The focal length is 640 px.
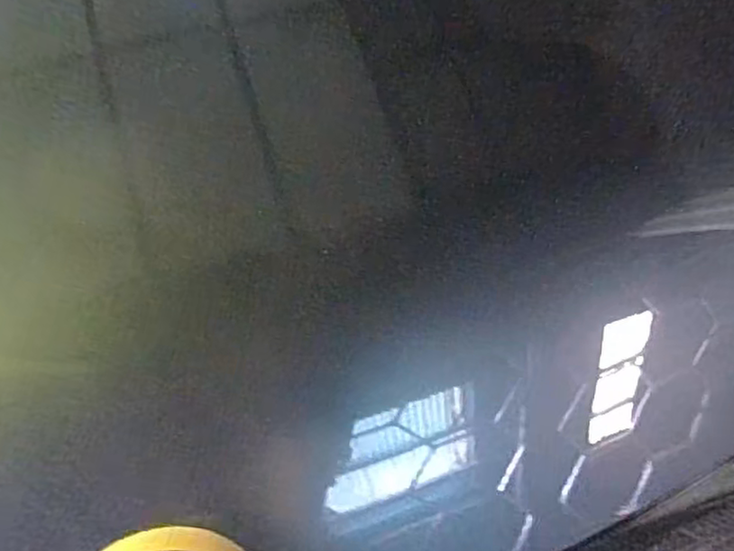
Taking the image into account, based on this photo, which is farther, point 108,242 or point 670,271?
point 670,271

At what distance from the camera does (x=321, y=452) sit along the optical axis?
1.26 m

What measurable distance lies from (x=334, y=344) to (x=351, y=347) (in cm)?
3.9

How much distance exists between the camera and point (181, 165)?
1018mm

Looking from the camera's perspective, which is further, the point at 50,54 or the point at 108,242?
the point at 108,242

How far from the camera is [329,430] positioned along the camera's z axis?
4.151ft

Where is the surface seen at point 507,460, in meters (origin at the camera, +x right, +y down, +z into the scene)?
(0.317, 0.411, 1.450)

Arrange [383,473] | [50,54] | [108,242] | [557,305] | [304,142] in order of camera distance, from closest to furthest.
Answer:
[50,54] < [108,242] < [304,142] < [383,473] < [557,305]

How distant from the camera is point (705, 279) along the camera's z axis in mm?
1334

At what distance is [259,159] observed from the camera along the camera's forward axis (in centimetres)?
110.5

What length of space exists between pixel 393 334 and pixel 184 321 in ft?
1.40

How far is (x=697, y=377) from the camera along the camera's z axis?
1408 mm

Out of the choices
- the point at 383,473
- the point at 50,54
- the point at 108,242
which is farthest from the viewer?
the point at 383,473

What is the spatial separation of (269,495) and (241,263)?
0.43 meters

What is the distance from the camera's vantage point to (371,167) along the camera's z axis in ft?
4.04

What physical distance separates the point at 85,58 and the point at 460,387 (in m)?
0.95

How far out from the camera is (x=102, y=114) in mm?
898

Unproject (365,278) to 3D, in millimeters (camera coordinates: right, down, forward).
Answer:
(0, 3, 1295)

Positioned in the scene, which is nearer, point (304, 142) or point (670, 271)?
point (304, 142)

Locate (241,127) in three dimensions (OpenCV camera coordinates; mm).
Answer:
(-201, -240, 1046)

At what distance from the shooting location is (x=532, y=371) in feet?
4.76

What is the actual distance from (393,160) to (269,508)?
0.69 meters

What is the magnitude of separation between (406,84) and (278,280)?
42.9 cm
